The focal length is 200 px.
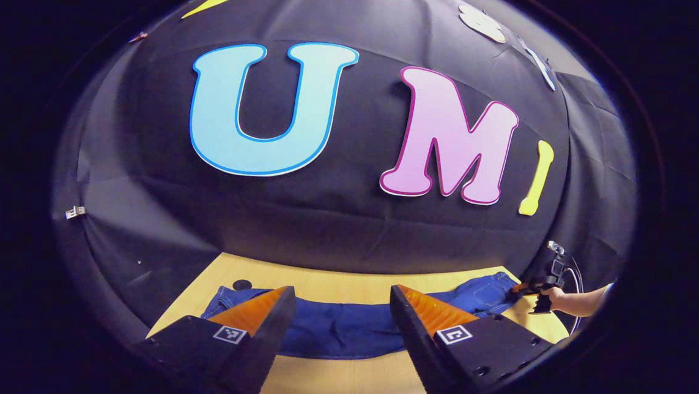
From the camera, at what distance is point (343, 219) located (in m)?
0.436

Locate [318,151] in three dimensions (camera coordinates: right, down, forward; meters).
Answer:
(-0.057, -0.096, 0.351)

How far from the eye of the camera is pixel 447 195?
41.2 cm

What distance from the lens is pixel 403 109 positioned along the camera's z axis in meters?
0.340

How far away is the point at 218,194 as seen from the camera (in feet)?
1.256

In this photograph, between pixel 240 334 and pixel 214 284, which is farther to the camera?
pixel 214 284

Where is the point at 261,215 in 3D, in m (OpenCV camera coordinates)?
(-0.206, 0.048, 0.423)

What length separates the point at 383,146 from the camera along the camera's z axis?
1.195 ft

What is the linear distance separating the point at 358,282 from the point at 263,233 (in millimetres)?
340

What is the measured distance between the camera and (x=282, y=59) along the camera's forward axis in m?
0.274

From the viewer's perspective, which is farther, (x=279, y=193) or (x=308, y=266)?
(x=308, y=266)

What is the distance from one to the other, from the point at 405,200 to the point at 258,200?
32.3 cm

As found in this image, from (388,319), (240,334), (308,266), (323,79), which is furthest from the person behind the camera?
(308,266)

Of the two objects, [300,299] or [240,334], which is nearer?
[240,334]

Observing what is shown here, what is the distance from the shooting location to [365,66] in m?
0.301

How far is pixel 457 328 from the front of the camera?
2.48 inches

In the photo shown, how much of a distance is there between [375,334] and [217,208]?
0.517m

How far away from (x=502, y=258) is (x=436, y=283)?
0.325m

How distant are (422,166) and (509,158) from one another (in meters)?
0.291

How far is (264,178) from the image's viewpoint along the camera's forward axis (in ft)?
1.196

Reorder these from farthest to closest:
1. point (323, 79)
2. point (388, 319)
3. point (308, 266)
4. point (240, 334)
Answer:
point (308, 266), point (388, 319), point (323, 79), point (240, 334)

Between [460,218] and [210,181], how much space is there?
2.037 feet

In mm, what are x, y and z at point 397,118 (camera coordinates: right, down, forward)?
(95, -173, 346)
